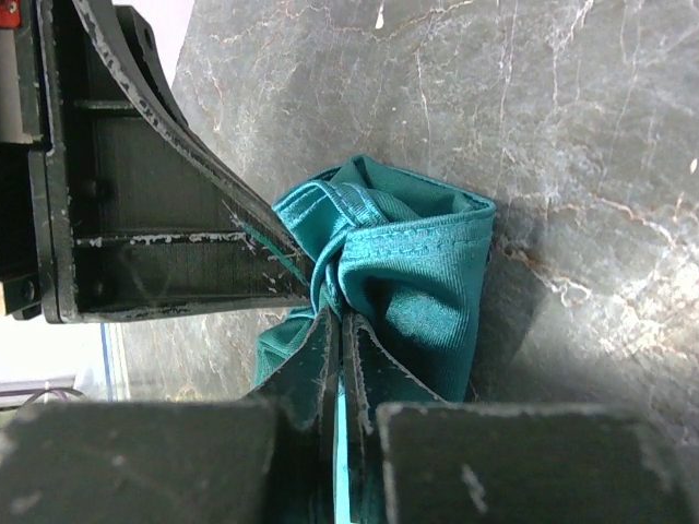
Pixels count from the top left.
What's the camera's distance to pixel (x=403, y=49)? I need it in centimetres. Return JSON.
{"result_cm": 15.4}
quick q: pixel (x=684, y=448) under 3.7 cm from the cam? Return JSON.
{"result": false}
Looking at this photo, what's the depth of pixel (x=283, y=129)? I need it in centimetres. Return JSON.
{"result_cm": 21.7}
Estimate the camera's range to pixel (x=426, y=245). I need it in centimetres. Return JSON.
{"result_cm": 10.9}
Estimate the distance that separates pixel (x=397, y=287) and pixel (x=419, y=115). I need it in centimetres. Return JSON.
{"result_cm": 5.9}
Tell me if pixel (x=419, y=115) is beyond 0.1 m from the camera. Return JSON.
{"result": true}
